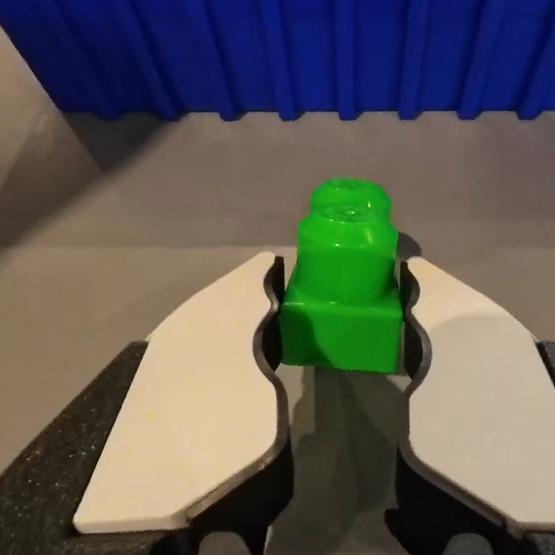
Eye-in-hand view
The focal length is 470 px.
Input: I want to know how far the spot at x=396, y=324 is from the camera. Measure in inches. Return JSON.
Output: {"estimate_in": 4.4}
Input: Can you tell how far the spot at x=438, y=165 is from the camera in inches? Return JSON.
Output: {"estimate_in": 9.0}
Input: What is the distance between the camera and the spot at x=501, y=378 in inches? Return JSON.
Output: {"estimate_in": 3.1}
